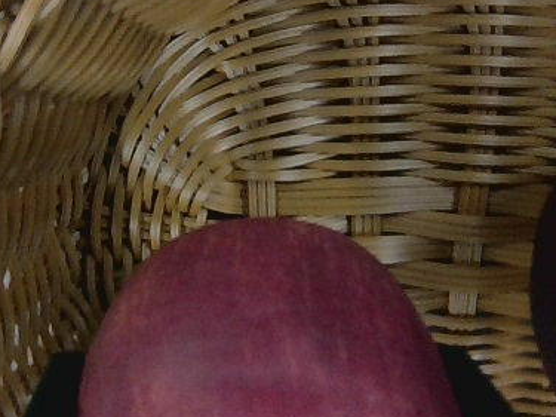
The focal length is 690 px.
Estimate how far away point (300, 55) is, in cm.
19.2
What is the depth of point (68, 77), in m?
0.16
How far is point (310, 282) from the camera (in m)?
0.13
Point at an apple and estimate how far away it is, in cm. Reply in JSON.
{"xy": [261, 353], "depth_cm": 11.7}
